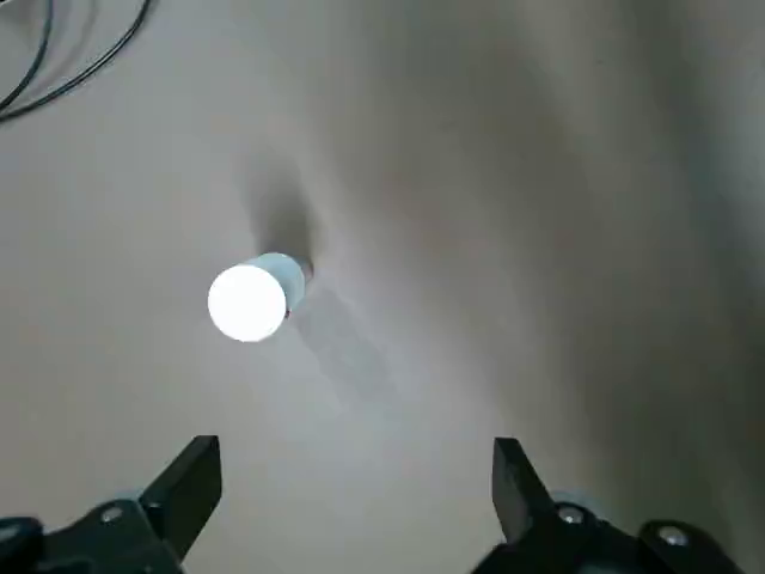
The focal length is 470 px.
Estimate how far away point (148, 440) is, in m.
0.550
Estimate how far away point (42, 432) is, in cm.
54.2
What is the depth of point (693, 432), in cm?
58.6
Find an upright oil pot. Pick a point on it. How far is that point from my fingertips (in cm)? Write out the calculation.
Where the fingertips would meet: pixel (360, 444), depth ≈ 15.6 cm
Upright oil pot: pixel (249, 300), depth ≈ 35.5 cm
Ahead = object depth − fingertip depth = 35.5 − 15.6 = 19.9 cm
Right of the fingertips ≈ -9.5 cm
Down from the fingertips ≈ -4.5 cm
Total distance = √(ahead² + right² + down²) = √(19.9² + (-9.5)² + (-4.5)²) = 22.5 cm
